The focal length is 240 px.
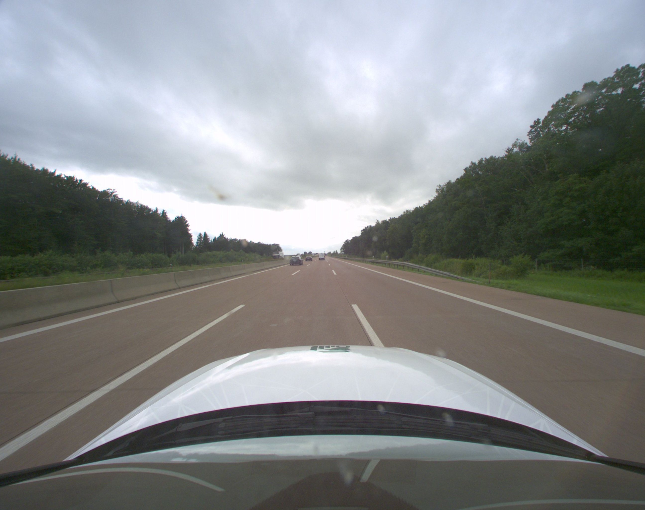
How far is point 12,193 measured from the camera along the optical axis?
48135 millimetres

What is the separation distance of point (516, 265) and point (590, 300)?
1596 centimetres

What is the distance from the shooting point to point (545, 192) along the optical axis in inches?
1293

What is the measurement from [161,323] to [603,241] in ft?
124

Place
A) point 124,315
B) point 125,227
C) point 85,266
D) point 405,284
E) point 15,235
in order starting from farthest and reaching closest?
point 125,227, point 15,235, point 85,266, point 405,284, point 124,315

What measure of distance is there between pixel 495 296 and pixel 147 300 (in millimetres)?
12484

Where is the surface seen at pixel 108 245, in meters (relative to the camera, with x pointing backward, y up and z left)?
(-72.54, 2.44, 65.58)

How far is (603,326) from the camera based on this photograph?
491 centimetres

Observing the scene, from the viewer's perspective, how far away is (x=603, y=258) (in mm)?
25898

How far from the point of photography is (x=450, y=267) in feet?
97.6

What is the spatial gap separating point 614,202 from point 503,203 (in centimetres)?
2638

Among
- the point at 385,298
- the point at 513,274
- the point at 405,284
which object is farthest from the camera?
the point at 513,274

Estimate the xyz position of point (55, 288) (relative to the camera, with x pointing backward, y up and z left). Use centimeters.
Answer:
(-663, -94, 746)

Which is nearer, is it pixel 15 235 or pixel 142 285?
pixel 142 285

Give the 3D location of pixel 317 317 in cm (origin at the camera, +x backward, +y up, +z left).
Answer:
(-596, -156, 24)

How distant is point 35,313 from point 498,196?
6530 centimetres

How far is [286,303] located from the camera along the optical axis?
778 centimetres

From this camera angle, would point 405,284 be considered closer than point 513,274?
Yes

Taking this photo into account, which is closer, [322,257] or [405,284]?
[405,284]

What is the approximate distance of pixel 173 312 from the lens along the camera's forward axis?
6758 mm

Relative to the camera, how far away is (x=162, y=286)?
1085 centimetres

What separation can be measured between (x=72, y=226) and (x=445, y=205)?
98789 millimetres

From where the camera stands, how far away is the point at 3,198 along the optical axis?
47.1m
